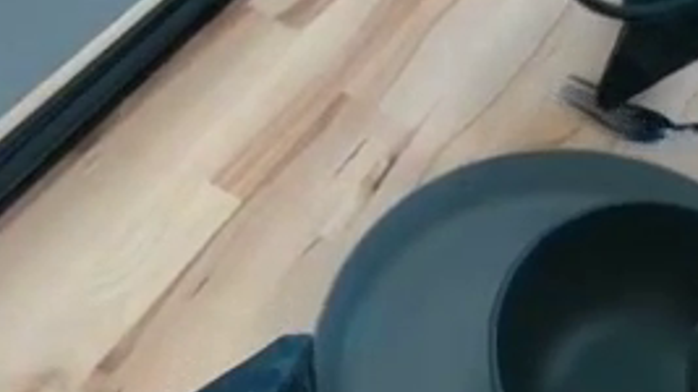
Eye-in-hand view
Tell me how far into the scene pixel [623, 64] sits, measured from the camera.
~0.465 m
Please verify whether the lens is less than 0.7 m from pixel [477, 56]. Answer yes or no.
yes
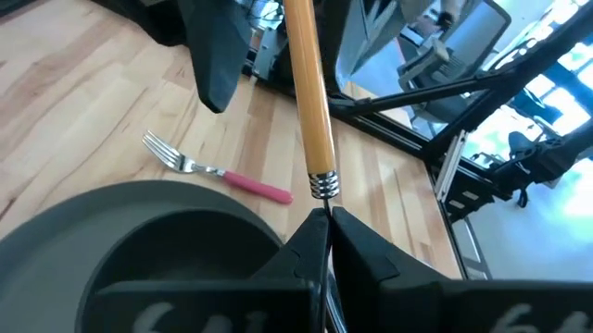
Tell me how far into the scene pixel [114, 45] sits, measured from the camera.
~0.427 m
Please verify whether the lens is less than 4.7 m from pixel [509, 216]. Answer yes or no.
yes
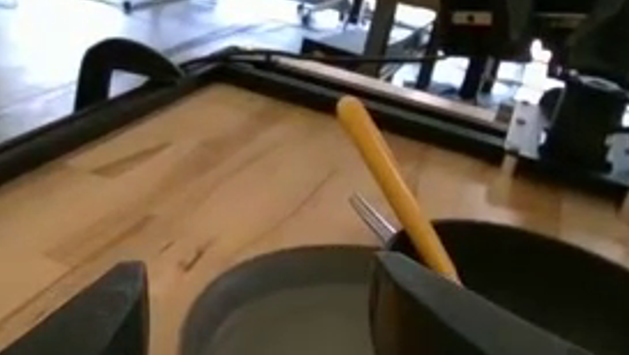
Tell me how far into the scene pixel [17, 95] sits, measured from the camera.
~2.981 m
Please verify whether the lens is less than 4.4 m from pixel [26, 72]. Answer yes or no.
yes
